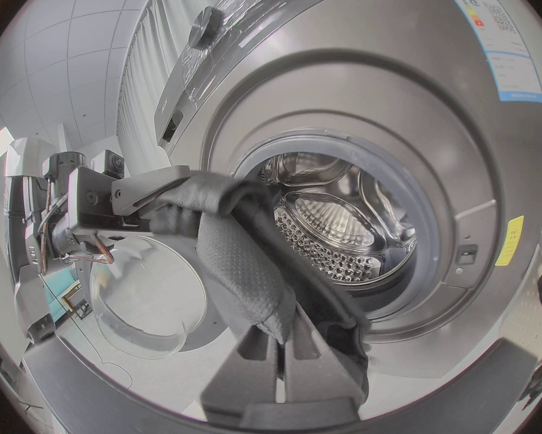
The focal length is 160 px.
front-most of point column 144, row 221, point column 401, row 312: point column 144, row 221
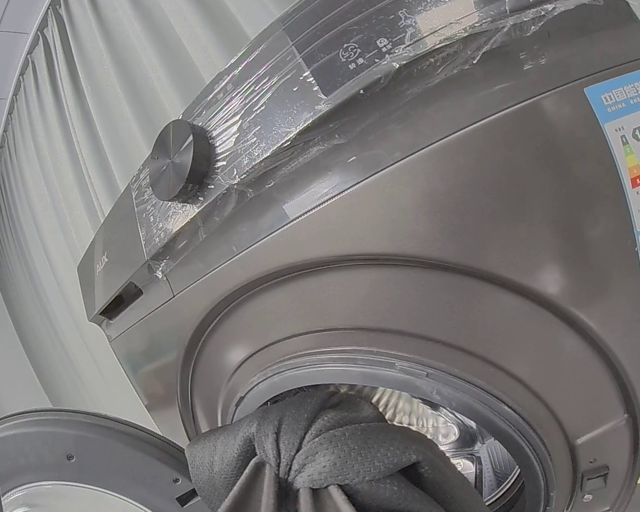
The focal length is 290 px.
front-most of point column 466, row 254, point column 242, row 179: point column 466, row 254
